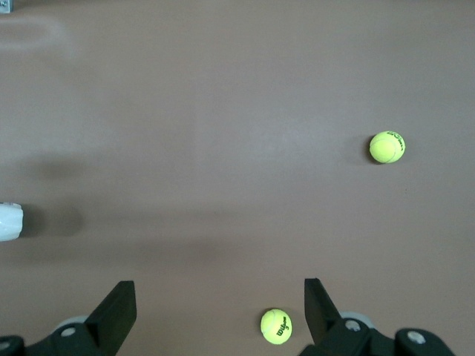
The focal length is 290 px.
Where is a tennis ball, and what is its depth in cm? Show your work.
Pixel: (276, 324)
Edge pixels: (263, 333), (290, 319)
Size in pixels = √((290 − 263)² + (333 − 319)²) = 30 px
Actual size ≈ 6.5 cm
Distance from the camera = focal length × actual size / size in pixels = 290 × 6.5 / 30 = 62.8 cm
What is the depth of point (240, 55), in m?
0.63
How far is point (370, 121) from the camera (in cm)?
63.0
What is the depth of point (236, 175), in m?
0.65
